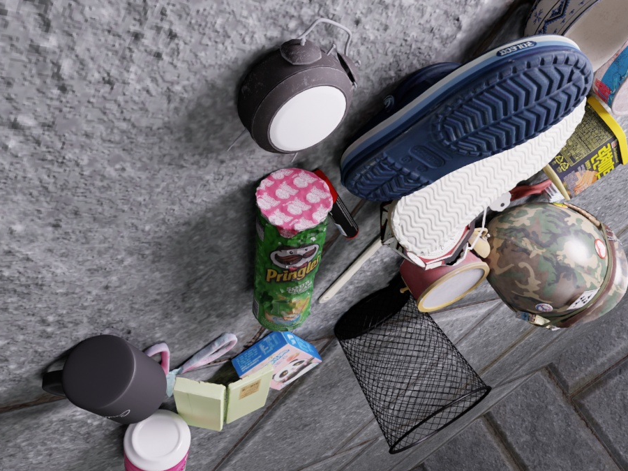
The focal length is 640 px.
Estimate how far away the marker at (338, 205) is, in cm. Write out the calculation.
Opposite edges: (313, 170), (354, 237)
True span across the view ≈ 8.6 cm
Apparent span = √((354 - 313)² + (237 - 170)²) = 79 px
Depth = focal length · true span / apparent span = 640 · 8.6 / 79 = 69.7 cm
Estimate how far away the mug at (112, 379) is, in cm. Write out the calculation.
Opposite edges: (61, 357), (160, 406)
True span across the view ≈ 11.9 cm
Apparent span = √((160 - 61)² + (406 - 357)²) = 110 px
Depth = focal length · true span / apparent span = 640 · 11.9 / 110 = 69.2 cm
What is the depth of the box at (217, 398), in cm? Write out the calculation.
Opposite edges: (173, 397), (270, 383)
True span across the view ≈ 14.0 cm
Apparent span = √((270 - 173)² + (397 - 383)²) = 98 px
Depth = focal length · true span / apparent span = 640 · 14.0 / 98 = 91.4 cm
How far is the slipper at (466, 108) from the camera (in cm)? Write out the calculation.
Opposite edges: (340, 169), (587, 59)
True span across the view ≈ 25.2 cm
Apparent span = √((587 - 340)² + (169 - 59)²) = 270 px
Depth = focal length · true span / apparent span = 640 · 25.2 / 270 = 59.7 cm
